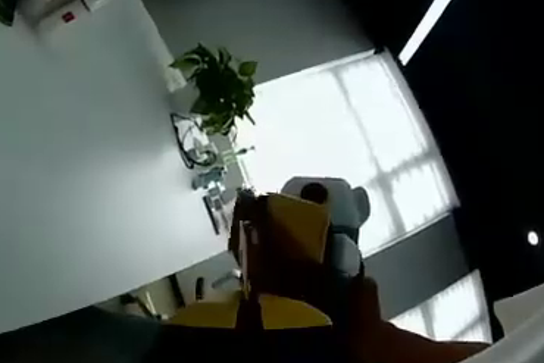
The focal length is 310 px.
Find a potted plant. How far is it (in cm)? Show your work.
Location: (222, 80)
Opposite edges: (206, 47), (236, 118)
Size in the image = sqrt((236 - 206)^2 + (118 - 47)^2) = 77 px
Actual size: about 31.5 cm
Distance = focal length * actual size / size in the image = 310 * 31.5 / 77 = 126.8 cm
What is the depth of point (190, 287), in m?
2.341
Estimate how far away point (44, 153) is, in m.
0.292
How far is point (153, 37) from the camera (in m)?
1.258
